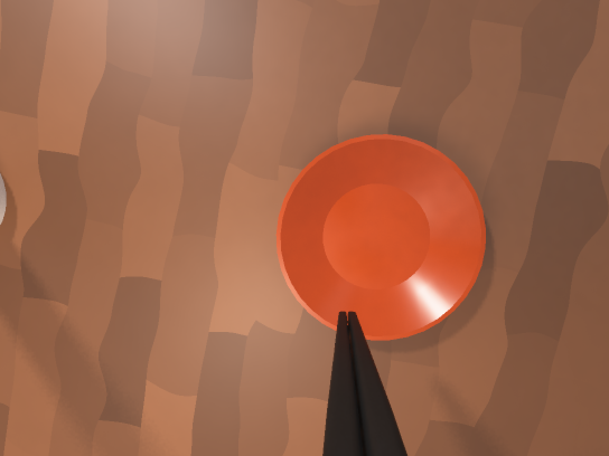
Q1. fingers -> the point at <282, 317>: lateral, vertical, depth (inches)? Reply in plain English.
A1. The fingertips need to go 1.7in to the left, 2.9in down and 3.1in forward.

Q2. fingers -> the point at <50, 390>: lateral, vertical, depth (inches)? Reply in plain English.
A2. The fingertips need to go 9.5in to the left, 5.5in down and 2.6in forward.

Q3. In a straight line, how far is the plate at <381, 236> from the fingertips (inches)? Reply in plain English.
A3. Around 4.0in, I'd say.

